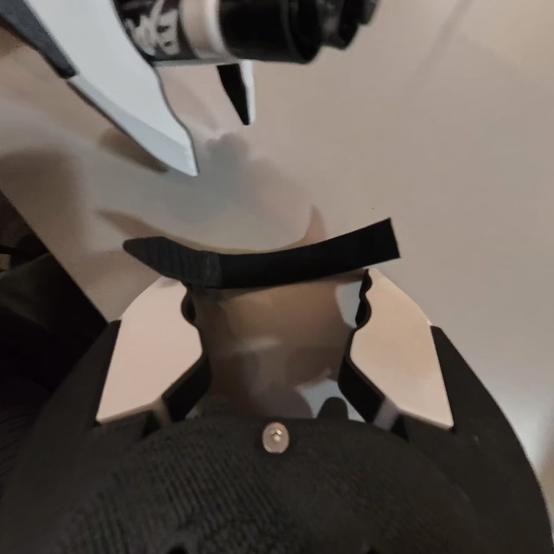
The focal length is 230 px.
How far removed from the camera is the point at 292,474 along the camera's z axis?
4.5 cm

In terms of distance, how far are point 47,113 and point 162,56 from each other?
0.541ft

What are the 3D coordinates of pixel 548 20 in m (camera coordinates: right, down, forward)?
(0.197, -0.187, 0.169)

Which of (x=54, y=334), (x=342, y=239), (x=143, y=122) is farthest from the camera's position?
(x=54, y=334)

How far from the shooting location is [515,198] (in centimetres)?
14.8

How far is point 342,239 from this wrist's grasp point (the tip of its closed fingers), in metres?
0.043

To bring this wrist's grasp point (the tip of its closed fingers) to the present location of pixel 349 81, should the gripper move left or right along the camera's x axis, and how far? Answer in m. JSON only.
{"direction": "right", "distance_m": 0.052}

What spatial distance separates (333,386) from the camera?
133 mm

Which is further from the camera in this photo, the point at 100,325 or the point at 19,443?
the point at 100,325

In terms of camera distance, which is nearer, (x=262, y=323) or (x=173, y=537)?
(x=173, y=537)

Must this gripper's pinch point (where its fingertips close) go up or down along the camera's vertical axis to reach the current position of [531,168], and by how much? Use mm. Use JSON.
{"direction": "up", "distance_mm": 64}

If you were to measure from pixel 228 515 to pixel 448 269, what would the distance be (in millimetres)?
159

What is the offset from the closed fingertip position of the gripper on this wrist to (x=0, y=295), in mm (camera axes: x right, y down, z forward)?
(-252, 23, 66)

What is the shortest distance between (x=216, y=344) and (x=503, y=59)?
0.916 feet

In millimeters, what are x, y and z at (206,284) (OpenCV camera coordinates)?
(-38, 4, 125)

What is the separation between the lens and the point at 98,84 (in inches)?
3.13

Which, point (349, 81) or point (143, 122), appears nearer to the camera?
point (143, 122)

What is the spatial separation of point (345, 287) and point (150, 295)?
105 millimetres

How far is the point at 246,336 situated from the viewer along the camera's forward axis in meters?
0.140

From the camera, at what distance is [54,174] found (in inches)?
6.40

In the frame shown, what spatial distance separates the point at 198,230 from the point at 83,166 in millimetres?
97

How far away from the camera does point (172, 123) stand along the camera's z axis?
0.099 m

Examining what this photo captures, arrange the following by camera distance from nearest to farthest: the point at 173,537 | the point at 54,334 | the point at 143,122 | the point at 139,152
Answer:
the point at 173,537 → the point at 143,122 → the point at 139,152 → the point at 54,334

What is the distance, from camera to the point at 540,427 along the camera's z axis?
12.5 cm

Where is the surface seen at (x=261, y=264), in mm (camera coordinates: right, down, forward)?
(-9, -8, 142)

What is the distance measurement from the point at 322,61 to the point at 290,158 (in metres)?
0.082

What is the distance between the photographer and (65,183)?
16.1 centimetres
